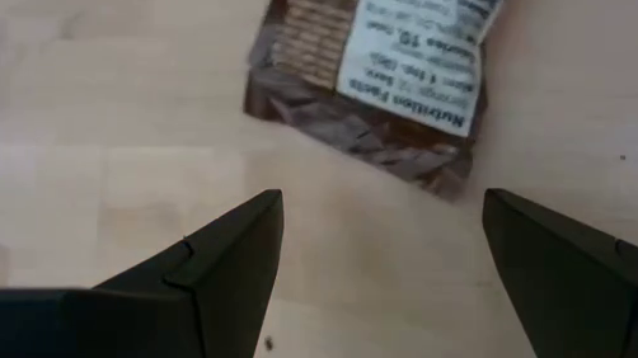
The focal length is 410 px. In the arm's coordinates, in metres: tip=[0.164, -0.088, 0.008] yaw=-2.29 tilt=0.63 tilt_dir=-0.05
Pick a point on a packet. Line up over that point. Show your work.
Packet: at (367, 53)
Where the gripper would land: (397, 202)
Offset right in the image ≈ -0.003 m
Offset up in the image ≈ 0.041 m
Image right, in the arm's axes = (cos(yaw), sin(yaw)) = (cos(-2.29), sin(-2.29)) = (-0.659, -0.752)
Image up, in the arm's axes = (-sin(yaw), cos(yaw)) = (0.752, -0.659)
Move = offset right × image right + offset up × image up = -0.003 × (-0.659, -0.752) + 0.041 × (0.752, -0.659) = (0.033, -0.025) m
Target = tip + move = (0.164, -0.088) + (0.033, -0.025) = (0.197, -0.113) m
Distance to move = √(0.033² + (-0.025)²) = 0.041 m
Lined up already (within 0.02 m)? 0.041 ≥ 0.02, so no
